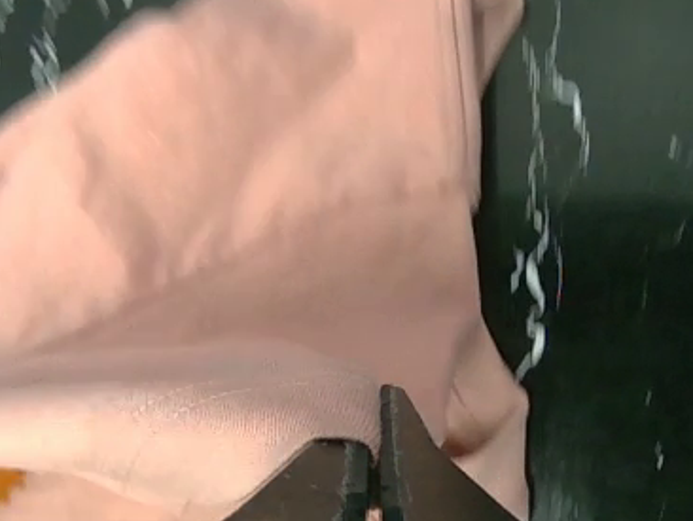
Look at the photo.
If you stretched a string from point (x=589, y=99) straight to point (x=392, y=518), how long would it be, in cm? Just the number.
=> 18.3
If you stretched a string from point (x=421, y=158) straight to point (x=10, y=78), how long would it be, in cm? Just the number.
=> 20.2
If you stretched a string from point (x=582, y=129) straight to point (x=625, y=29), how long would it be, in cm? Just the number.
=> 3.3
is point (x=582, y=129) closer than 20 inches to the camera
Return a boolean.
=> true
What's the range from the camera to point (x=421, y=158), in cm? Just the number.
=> 23.4
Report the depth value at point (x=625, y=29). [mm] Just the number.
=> 229
